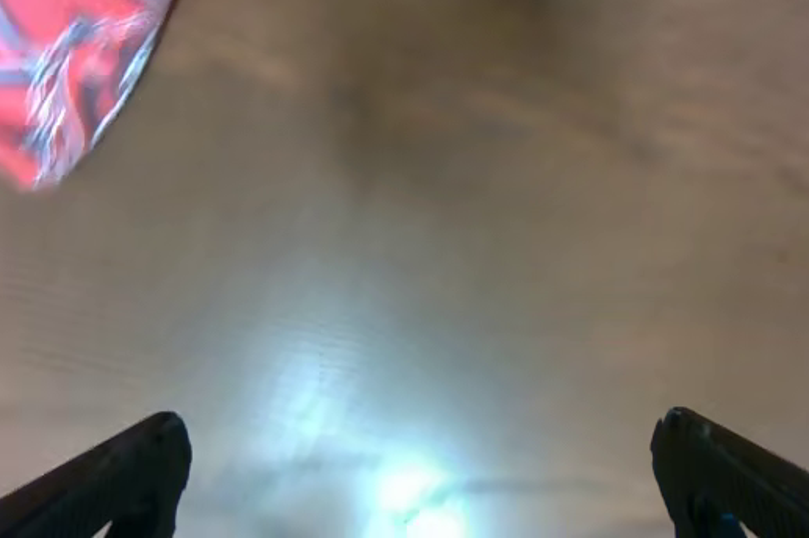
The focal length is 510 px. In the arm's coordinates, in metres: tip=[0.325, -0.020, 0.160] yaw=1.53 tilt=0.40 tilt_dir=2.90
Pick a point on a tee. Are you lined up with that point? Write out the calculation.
Tee: at (27, 53)
Where the gripper would land: (393, 299)
Error right in the picture ≈ -0.164 m
Error up in the picture ≈ 0.113 m
Picture right, in the arm's axes = (cos(yaw), sin(yaw)) = (cos(1.53), sin(1.53)) = (0.041, 0.999)
Picture up, in the arm's axes = (-sin(yaw), cos(yaw)) = (-0.999, 0.041)
Move = error right × picture right + error up × picture up = -0.164 × (0.041, 0.999) + 0.113 × (-0.999, 0.041) = (-0.120, -0.159) m
Target = tip + move = (0.325, -0.020) + (-0.120, -0.159) = (0.205, -0.179) m
Distance to move = √((-0.120)² + (-0.159)²) = 0.199 m
Lined up (within 0.02 m)? 0.199 ≥ 0.02, so no
